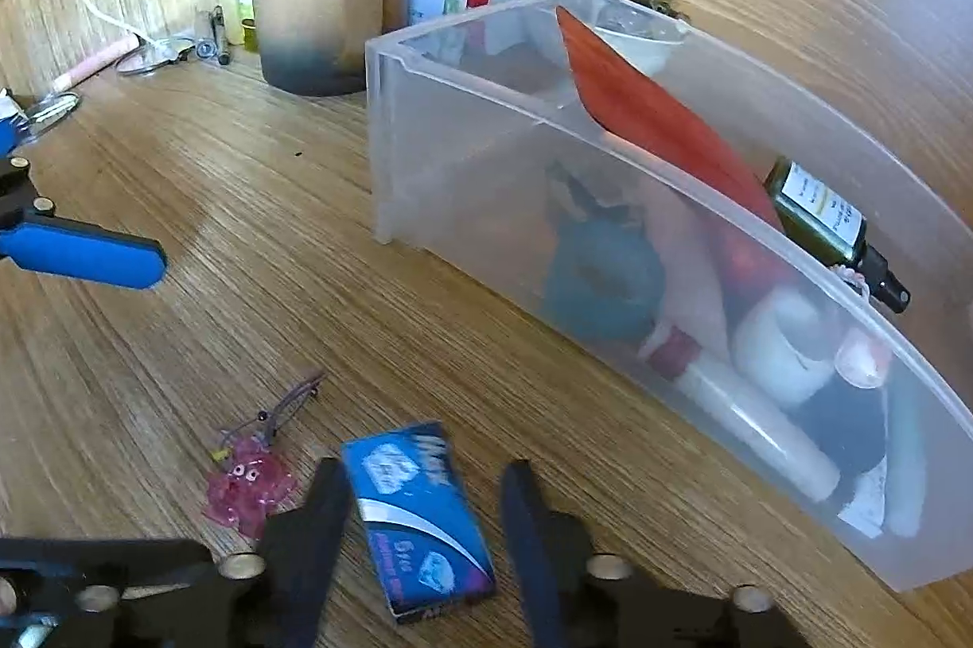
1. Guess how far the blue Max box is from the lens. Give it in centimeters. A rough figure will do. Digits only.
11
